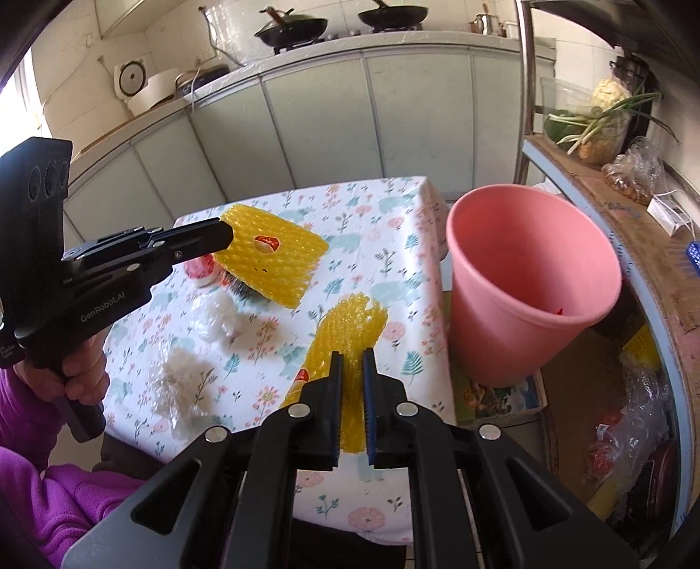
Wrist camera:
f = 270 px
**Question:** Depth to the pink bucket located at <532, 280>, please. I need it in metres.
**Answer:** 0.374 metres

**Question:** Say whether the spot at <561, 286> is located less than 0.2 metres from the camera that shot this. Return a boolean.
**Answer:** false

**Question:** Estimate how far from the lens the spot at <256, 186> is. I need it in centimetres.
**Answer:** 113.8 centimetres

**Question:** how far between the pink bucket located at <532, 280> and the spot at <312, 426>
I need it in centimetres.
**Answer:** 43.6 centimetres

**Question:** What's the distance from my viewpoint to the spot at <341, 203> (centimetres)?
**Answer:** 40.6 centimetres

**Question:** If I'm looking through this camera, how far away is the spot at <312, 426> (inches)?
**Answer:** 2.9 inches

